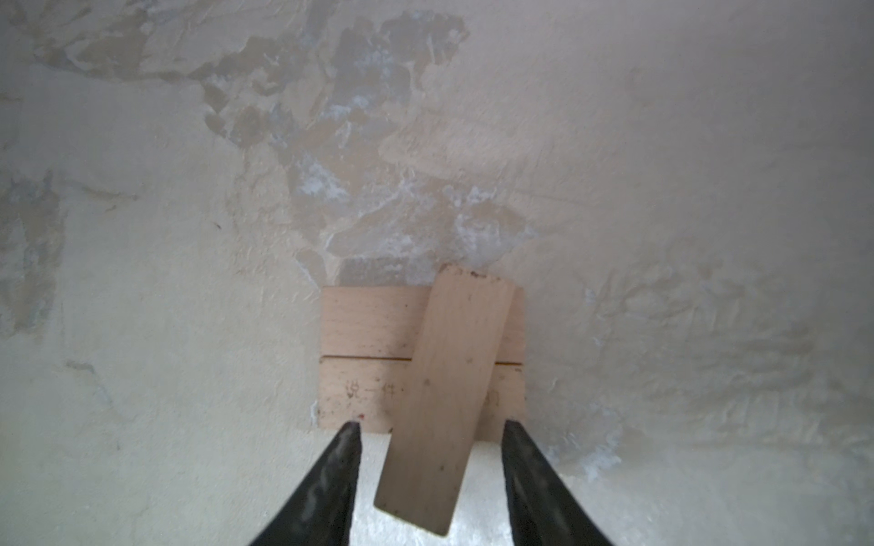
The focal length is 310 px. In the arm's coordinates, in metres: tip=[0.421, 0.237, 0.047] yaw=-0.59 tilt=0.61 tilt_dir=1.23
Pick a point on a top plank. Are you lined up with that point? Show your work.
Top plank: pixel (449, 393)
Going straight down, the gripper lands at: (428, 444)
Offset right in the picture ≈ 0.007 m
Offset up in the picture ≈ 0.014 m
Picture right, in the arm's axes = (cos(yaw), sin(yaw)) = (cos(-0.59), sin(-0.59)) = (0.831, -0.556)
Picture up, in the arm's axes = (-sin(yaw), cos(yaw)) = (0.556, 0.831)
Move = offset right × picture right + offset up × picture up = 0.007 × (0.831, -0.556) + 0.014 × (0.556, 0.831) = (0.014, 0.008) m
New position = tip + move = (0.421, 0.237) + (0.014, 0.008) = (0.435, 0.245) m
Distance to move = √(0.014² + 0.008²) = 0.016 m
Lined up (within 0.02 m)? 0.016 < 0.02, so yes
